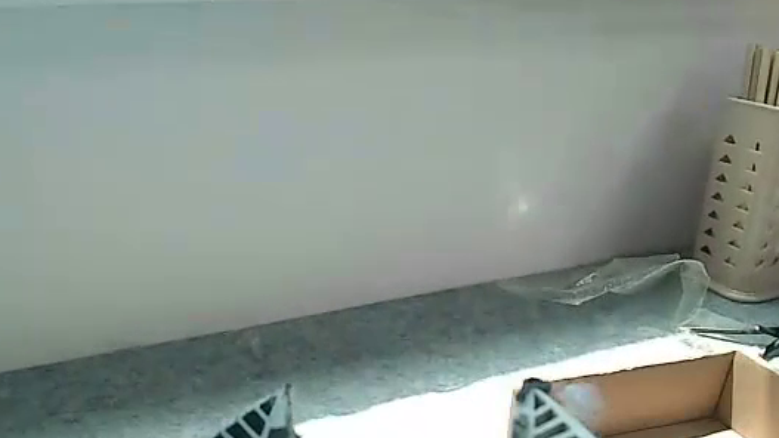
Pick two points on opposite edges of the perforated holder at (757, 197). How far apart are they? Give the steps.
Actual size ≈ 16.8 cm
Edges: (748, 101), (748, 301)
Apparent size = 301 - 101 = 200 px
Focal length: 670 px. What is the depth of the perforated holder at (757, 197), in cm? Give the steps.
Depth = focal length · actual size / apparent size = 670 · 16.8 / 200 = 56.3 cm
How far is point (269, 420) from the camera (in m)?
0.121
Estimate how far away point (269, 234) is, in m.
0.508
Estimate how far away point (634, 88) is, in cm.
58.0
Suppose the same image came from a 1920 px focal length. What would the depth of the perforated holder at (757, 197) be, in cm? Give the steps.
Depth = focal length · actual size / apparent size = 1920 · 16.8 / 200 = 161.3 cm
